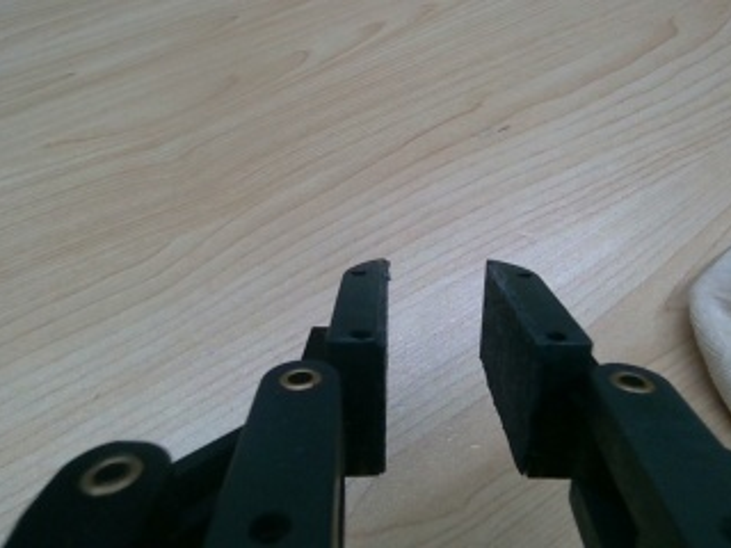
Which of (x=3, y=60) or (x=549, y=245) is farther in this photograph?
(x=3, y=60)

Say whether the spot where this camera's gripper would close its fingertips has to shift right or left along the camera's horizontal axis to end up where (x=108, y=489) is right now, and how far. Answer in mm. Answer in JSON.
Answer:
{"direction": "left", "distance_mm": 43}

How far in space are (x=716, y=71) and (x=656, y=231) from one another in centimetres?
11.8

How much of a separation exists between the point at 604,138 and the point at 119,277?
21.5 cm

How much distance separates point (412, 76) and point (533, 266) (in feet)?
0.430

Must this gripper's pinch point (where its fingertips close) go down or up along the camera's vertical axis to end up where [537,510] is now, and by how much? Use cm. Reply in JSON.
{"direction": "down", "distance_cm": 5.9}

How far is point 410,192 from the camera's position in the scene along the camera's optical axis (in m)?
0.210

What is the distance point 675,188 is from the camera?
19.8cm

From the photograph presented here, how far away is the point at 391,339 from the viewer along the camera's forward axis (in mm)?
172

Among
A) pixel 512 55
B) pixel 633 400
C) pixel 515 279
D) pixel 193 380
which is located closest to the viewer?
pixel 633 400

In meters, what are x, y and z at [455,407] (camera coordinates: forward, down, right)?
(0.156, 0.042, 0.029)

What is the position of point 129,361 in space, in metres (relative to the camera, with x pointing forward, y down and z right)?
(0.177, 0.031, -0.083)

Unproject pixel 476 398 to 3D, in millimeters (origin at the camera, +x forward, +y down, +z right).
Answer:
(157, 40, 36)

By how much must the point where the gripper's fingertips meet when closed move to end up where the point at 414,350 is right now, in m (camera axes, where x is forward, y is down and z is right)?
(0.056, 0.019, 0.002)

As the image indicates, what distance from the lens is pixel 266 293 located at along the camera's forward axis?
0.188 metres

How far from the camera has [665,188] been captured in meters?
0.199

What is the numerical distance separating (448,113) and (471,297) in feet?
0.347

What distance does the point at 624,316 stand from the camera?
0.168 m

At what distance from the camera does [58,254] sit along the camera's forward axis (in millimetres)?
209

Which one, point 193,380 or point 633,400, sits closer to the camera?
point 633,400

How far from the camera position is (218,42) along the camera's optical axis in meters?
0.293

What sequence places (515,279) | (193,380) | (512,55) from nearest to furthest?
1. (515,279)
2. (193,380)
3. (512,55)

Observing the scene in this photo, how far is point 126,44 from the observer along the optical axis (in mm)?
300

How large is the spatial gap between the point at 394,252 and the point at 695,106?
0.165 meters

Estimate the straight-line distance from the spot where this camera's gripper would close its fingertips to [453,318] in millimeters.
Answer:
64

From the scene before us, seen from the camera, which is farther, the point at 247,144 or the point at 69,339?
the point at 247,144

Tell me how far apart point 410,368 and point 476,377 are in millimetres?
22
